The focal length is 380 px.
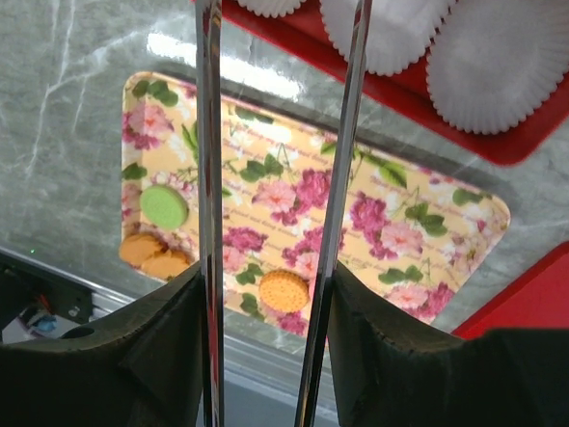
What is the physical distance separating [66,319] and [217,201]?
481mm

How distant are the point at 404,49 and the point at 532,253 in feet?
0.622

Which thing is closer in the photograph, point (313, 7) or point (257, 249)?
point (313, 7)

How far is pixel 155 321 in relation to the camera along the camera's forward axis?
3.25 inches

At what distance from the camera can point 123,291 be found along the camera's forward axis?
0.443 metres

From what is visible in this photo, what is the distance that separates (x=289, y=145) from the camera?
0.285m

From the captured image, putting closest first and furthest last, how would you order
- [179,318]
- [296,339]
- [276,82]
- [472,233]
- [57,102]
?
[179,318] → [276,82] → [472,233] → [57,102] → [296,339]

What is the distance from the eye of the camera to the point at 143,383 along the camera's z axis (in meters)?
0.070

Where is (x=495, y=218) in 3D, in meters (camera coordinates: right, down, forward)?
(0.152, 0.003, 0.273)

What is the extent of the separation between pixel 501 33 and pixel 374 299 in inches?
7.33

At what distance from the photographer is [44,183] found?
0.376 metres

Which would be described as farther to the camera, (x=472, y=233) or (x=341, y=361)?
(x=472, y=233)

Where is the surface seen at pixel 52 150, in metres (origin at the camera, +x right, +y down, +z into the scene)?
(-0.216, -0.058, 0.350)

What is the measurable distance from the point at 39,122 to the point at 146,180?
109 millimetres

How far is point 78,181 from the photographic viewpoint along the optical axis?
14.32 inches

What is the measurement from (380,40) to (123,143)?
20.7 centimetres

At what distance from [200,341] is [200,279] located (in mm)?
19

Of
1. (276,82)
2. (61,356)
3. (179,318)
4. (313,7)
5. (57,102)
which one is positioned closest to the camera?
(61,356)

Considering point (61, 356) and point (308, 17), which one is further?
point (308, 17)

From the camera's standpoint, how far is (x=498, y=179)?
26.6 cm

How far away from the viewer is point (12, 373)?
4.2 cm

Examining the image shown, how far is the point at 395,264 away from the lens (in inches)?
12.68

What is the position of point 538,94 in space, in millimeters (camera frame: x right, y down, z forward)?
(140, -65, 208)
